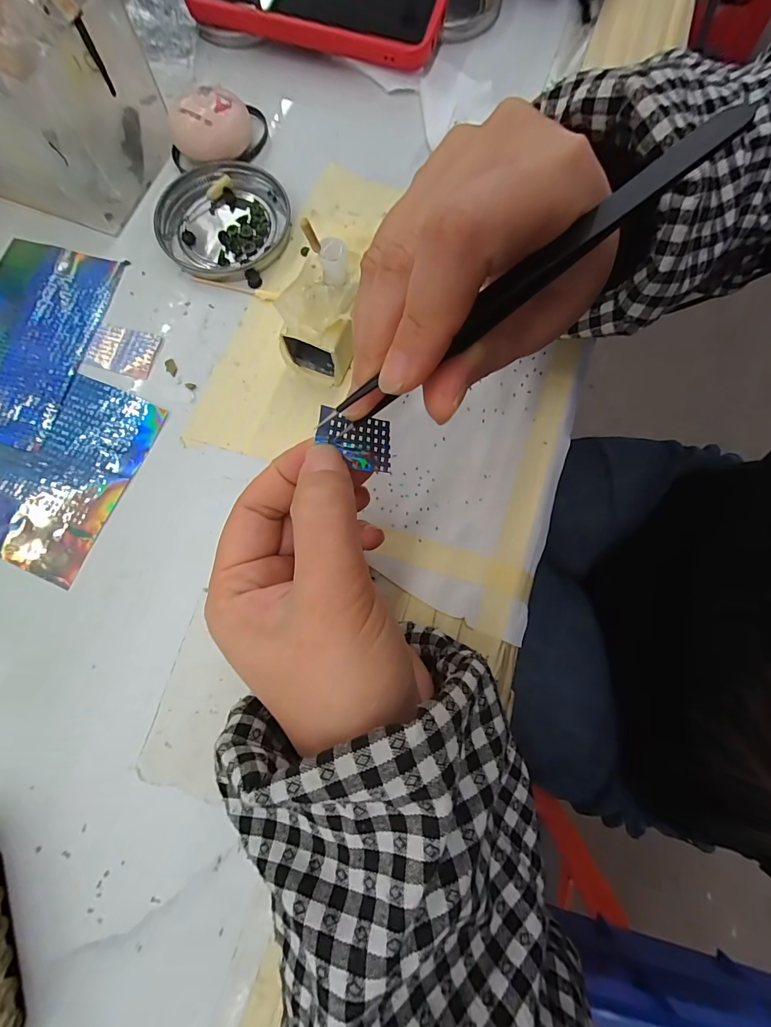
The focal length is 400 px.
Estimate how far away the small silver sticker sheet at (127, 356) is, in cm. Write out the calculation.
Edge pixels: (91, 341), (155, 361)
Actual span: about 3.8 cm
Apparent span = sqrt((155 - 91)^2 + (361 - 341)^2) = 67 px
Depth = focal length * actual span / apparent span = 400 * 3.8 / 67 = 22.7 cm
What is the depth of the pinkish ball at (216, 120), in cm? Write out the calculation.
Edge pixels: (168, 123), (252, 123)
Actual span: about 5.1 cm
Apparent span = 252 - 168 = 84 px
Depth = focal length * actual span / apparent span = 400 * 5.1 / 84 = 24.3 cm
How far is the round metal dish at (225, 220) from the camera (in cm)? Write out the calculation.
Edge pixels: (153, 221), (291, 221)
Actual span: about 8.4 cm
Apparent span = 291 - 153 = 138 px
Depth = focal length * actual span / apparent span = 400 * 8.4 / 138 = 24.3 cm
